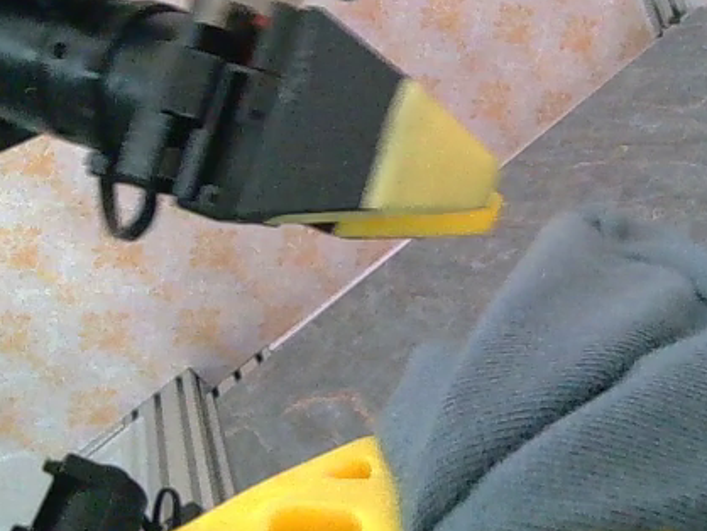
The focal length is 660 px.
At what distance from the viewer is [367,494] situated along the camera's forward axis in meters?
0.076

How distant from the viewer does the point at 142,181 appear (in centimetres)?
18.6

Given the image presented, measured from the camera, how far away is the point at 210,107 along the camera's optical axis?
18.2 centimetres

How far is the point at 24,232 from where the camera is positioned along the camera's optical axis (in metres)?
0.669

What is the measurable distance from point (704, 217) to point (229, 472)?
1.464 feet

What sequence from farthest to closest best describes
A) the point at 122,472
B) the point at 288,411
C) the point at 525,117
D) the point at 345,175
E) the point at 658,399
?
1. the point at 525,117
2. the point at 288,411
3. the point at 122,472
4. the point at 345,175
5. the point at 658,399

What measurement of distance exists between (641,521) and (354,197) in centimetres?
11.6

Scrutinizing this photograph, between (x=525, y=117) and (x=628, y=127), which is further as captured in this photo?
(x=525, y=117)

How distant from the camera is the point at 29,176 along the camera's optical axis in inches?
25.65

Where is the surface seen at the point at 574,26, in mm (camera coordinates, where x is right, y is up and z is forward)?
(268, 291, 764)

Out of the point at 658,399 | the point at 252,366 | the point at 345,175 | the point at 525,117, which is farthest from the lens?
the point at 525,117

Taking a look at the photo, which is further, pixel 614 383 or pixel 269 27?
pixel 269 27

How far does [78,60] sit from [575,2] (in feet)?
2.284

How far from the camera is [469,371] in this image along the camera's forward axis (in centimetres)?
7.5

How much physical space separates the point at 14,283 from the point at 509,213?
1.610 feet

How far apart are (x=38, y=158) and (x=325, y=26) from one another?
560 mm

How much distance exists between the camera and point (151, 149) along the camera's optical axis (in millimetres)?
183

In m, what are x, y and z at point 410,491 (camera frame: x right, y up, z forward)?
(0.006, -0.023, 0.070)

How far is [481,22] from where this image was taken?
2.393 ft

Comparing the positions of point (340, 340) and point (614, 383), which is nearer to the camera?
point (614, 383)

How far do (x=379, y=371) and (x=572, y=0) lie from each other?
50.4cm

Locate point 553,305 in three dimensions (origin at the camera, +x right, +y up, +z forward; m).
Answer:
(0.025, -0.005, 0.082)

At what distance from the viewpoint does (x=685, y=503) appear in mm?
66
